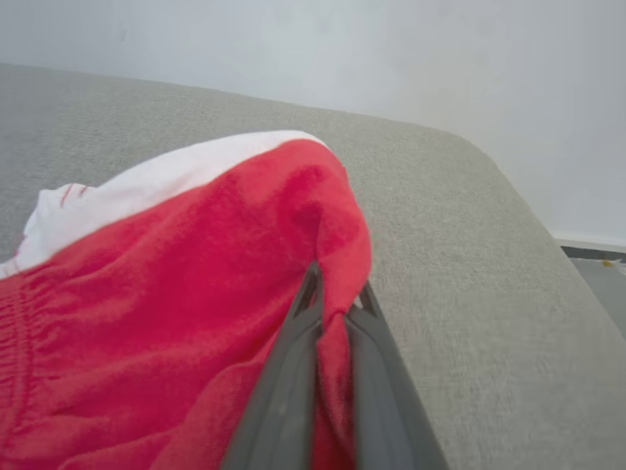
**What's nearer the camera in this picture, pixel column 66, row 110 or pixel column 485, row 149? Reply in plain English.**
That would be pixel column 66, row 110.

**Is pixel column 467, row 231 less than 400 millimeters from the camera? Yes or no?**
Yes.

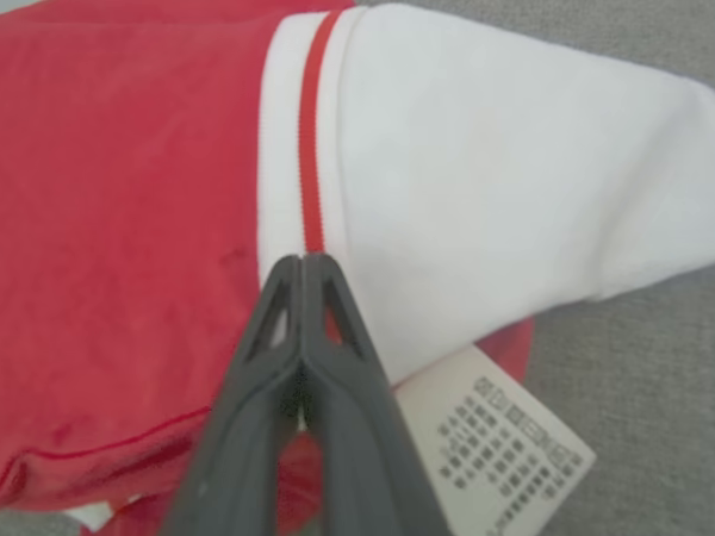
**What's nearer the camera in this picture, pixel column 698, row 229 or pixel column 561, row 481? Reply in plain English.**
That would be pixel column 561, row 481.

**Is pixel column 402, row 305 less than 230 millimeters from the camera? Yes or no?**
Yes.

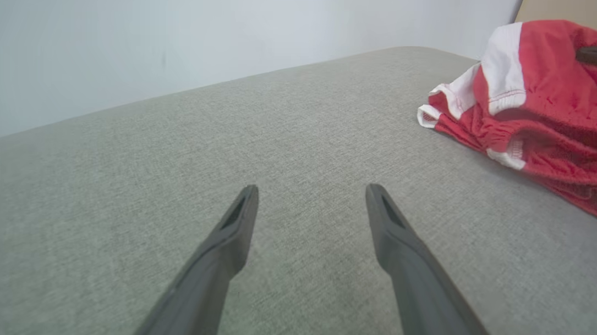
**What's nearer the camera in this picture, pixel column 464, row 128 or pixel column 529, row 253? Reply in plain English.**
That would be pixel column 529, row 253.

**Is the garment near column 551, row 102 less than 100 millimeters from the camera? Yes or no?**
No.

